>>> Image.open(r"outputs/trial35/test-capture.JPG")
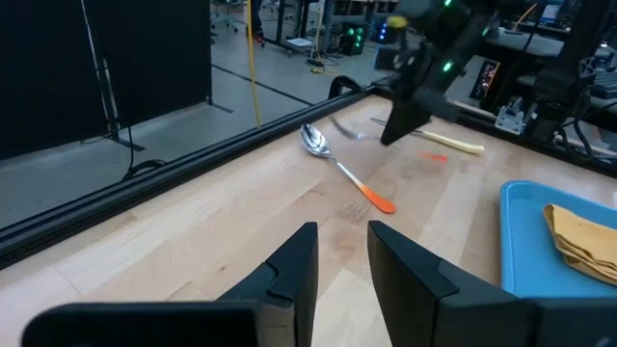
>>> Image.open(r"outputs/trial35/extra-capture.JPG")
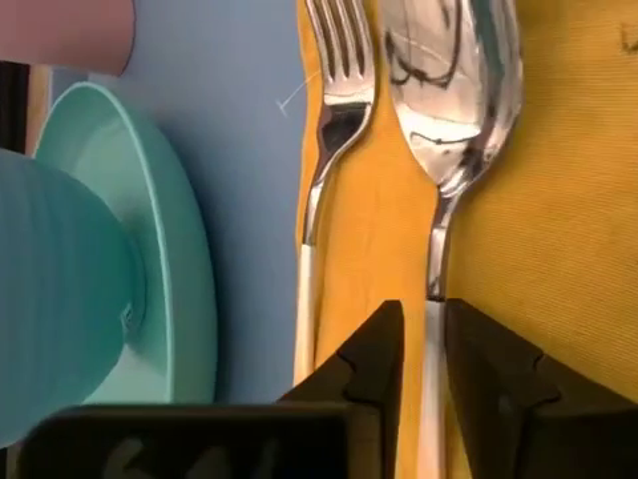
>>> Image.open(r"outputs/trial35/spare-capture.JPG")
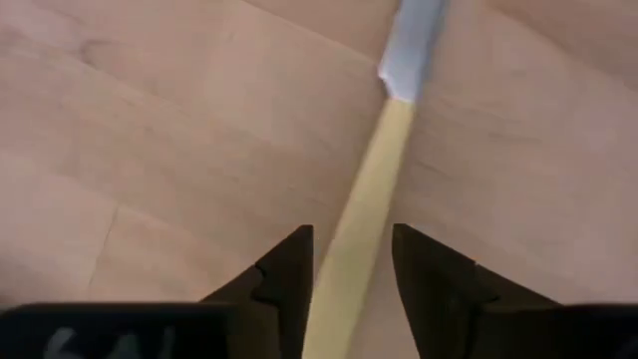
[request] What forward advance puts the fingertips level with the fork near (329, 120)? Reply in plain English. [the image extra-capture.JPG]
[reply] Counting only the direction the gripper points, the fork near (329, 120) is ahead of the jaw tips by 1.7 inches.
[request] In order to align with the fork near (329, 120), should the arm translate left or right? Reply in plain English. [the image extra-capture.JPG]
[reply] The fork near (329, 120) is positioned to the gripper's left.
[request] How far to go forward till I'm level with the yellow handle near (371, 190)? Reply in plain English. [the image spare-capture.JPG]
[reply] Ignoring sideways offset, the yellow handle near (371, 190) is ahead of the fingertips along the gripper's pointing direction by 1.0 inches.
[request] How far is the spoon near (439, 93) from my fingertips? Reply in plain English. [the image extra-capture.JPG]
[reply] Distance from the fingertips to the spoon near (439, 93): 2.2 inches.
